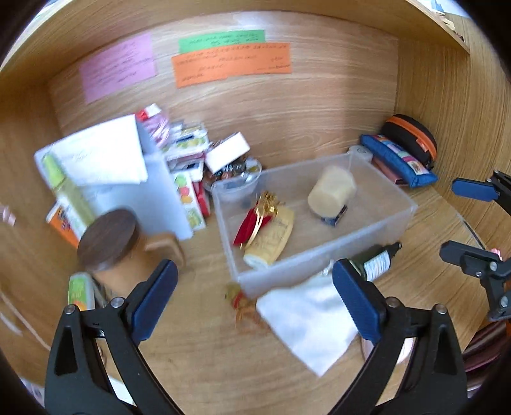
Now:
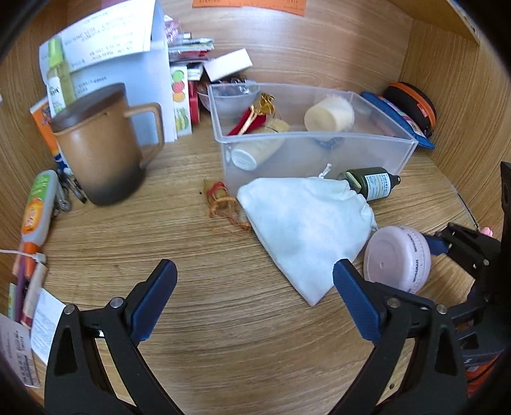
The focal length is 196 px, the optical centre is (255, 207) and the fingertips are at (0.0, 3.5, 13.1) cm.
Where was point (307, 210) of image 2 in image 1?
[312, 316]
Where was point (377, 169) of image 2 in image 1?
[377, 248]
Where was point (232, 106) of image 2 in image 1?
[238, 196]
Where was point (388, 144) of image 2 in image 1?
[386, 220]
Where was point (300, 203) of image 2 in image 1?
[307, 311]
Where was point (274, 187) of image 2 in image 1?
[285, 300]
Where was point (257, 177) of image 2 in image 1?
[271, 288]
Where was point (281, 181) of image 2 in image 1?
[290, 294]
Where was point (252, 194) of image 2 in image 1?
[269, 306]
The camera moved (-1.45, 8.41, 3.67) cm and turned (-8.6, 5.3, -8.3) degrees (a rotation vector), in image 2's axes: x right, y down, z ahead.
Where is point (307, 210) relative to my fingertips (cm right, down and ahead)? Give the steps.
Same point in image 1: (312, 316)
Lens distortion: too large to triangulate
Estimated depth ~ 14.3 cm
Right of the camera = (x - centre x) * depth / focal length = (307 - 255) * 14.3 / 196 = 3.8 cm
Down from the camera = (y - centre y) * depth / focal length = (210 - 207) * 14.3 / 196 = 0.2 cm
Offset = (right, down, depth) - fingertips = (3.8, 0.2, 14.3) - (0.0, 3.5, 13.1) = (3.8, -3.3, 1.2) cm
Between the fingers? no
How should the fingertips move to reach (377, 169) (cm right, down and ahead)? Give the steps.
Same point in image 1: (377, 248)
Lens distortion: too large to triangulate
Estimated depth ~ 18.9 cm
Right of the camera ~ 13.9 cm
Down from the camera ~ -4.3 cm
Offset = (right, down, depth) - fingertips = (13.9, -4.3, 18.9) - (0.0, 3.5, 13.1) = (13.9, -7.8, 5.8) cm
Between the fingers? no
